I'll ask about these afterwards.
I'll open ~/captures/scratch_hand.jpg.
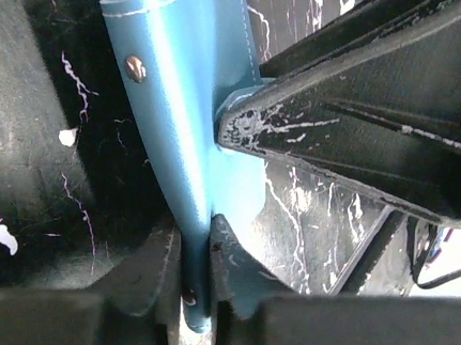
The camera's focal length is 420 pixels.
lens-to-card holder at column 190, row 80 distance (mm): 102
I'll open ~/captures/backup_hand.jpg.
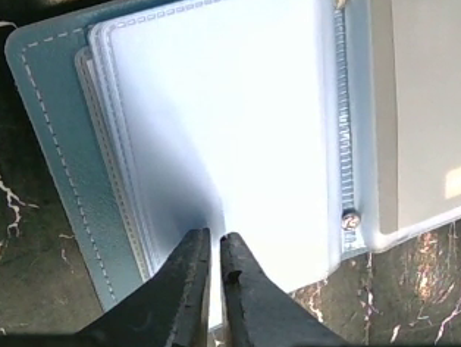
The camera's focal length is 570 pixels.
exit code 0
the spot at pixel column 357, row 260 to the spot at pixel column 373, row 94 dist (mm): 70
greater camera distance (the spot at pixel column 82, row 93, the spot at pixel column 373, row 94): spot at pixel column 373, row 94
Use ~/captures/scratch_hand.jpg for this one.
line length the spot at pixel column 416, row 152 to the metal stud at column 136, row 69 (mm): 89
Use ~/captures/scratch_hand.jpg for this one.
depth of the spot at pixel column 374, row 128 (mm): 130
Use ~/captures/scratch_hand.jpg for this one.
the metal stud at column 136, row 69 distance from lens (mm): 95
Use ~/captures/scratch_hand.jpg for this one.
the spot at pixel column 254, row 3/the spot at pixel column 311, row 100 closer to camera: spot at pixel column 311, row 100
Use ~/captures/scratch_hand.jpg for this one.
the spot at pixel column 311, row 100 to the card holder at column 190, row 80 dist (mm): 43
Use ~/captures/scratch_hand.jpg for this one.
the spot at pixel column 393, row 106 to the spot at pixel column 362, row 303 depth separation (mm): 93
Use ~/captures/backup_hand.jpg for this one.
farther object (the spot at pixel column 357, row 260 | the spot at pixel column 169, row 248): spot at pixel column 357, row 260
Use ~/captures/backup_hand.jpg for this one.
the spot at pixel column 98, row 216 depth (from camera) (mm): 142
